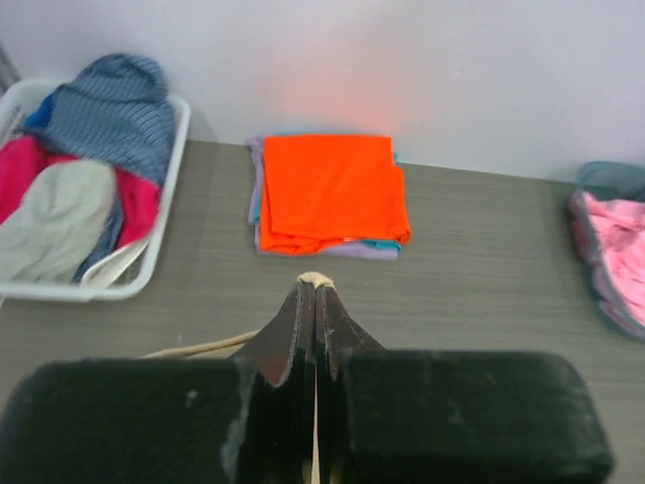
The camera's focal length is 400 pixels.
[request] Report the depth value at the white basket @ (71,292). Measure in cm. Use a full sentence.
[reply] The depth of the white basket @ (71,292) is 45.4 cm.
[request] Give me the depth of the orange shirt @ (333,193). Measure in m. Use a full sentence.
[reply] The z-distance from the camera to the orange shirt @ (333,193) is 0.646 m.
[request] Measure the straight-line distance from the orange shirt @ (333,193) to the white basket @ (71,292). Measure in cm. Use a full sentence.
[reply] The vector from the orange shirt @ (333,193) to the white basket @ (71,292) has a length of 38.9 cm.
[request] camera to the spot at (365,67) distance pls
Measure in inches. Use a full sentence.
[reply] In this image, the depth of the spot at (365,67) is roughly 23.2 in.
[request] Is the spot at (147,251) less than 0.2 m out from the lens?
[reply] no
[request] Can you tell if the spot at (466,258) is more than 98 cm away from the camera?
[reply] no
